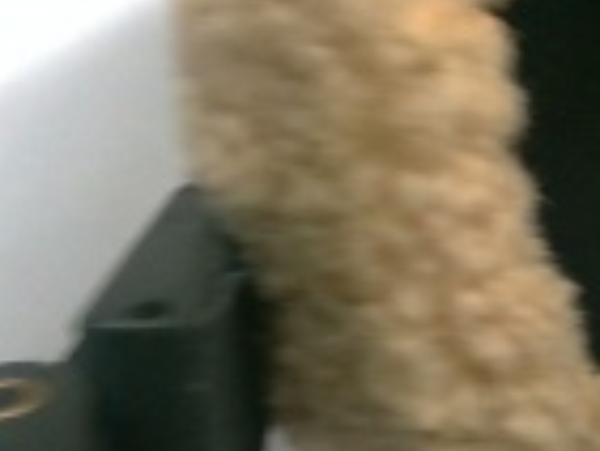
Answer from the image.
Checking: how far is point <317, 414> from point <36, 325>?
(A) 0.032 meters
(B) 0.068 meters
(B) 0.068 meters

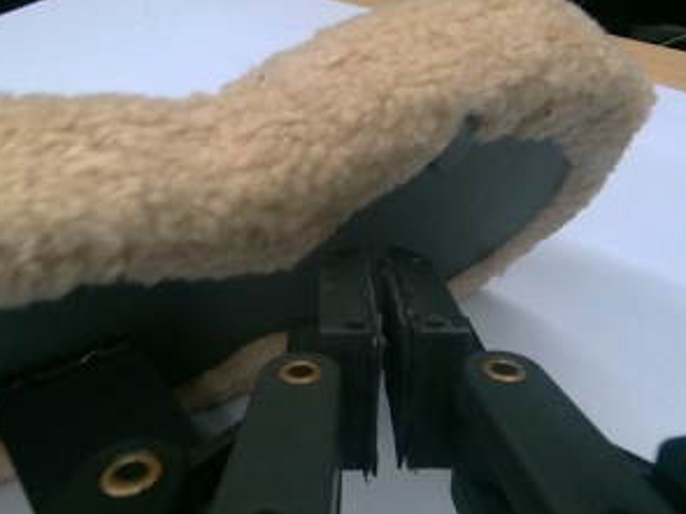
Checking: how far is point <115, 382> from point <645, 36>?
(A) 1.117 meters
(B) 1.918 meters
(B) 1.918 meters

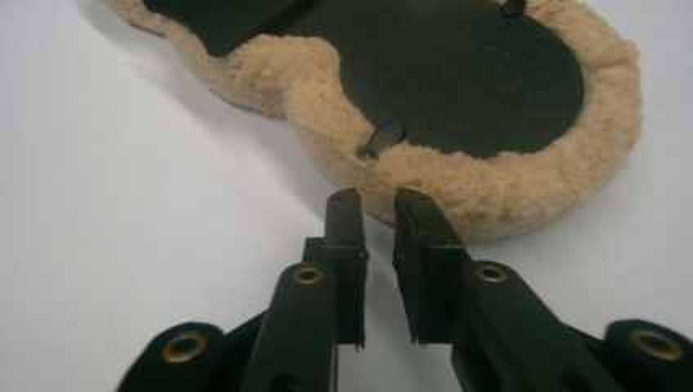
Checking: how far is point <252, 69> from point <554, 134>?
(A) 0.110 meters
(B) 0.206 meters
(A) 0.110 meters

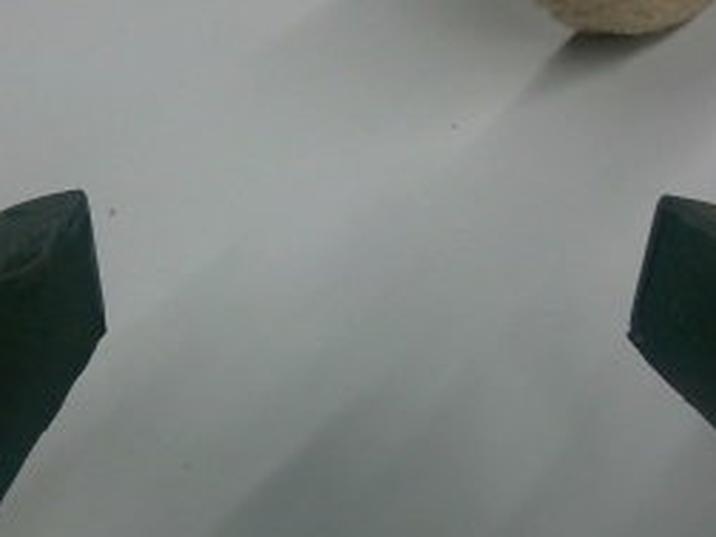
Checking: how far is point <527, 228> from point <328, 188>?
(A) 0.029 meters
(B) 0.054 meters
(B) 0.054 meters

